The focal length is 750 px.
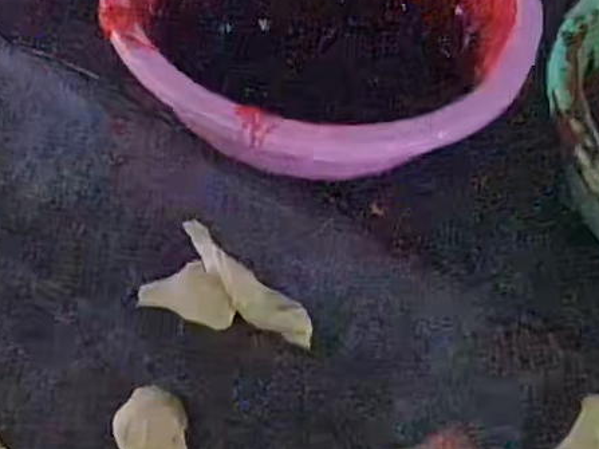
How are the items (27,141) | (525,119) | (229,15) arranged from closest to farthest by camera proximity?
1. (525,119)
2. (27,141)
3. (229,15)

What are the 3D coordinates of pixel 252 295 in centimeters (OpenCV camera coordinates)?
(-3.5, 5.3, 56.4)

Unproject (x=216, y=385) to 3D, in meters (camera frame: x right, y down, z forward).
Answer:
(-0.059, 0.114, 0.538)

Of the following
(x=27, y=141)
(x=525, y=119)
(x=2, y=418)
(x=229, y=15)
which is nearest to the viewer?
(x=2, y=418)

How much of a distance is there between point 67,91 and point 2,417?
1.019 feet

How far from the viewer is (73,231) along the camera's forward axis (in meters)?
0.605

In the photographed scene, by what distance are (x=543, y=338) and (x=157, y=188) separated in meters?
0.329

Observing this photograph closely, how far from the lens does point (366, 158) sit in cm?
61.5

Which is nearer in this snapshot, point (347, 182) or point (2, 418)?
point (2, 418)

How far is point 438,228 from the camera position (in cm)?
59.5

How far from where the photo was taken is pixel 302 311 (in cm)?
57.2

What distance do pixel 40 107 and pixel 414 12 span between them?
37.4 cm

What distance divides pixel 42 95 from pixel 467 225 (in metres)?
0.400

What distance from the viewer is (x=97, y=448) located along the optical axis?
20.02 inches

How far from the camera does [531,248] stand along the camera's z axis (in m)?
0.582

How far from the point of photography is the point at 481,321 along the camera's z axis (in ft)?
1.873

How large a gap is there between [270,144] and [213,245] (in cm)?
9.8

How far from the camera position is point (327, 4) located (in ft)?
2.485

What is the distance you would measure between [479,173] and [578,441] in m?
0.207

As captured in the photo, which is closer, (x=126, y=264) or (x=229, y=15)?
(x=126, y=264)

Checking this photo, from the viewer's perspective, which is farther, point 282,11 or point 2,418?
point 282,11

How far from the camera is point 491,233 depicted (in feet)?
1.921

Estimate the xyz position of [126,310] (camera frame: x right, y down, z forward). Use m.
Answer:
(-0.130, 0.064, 0.564)
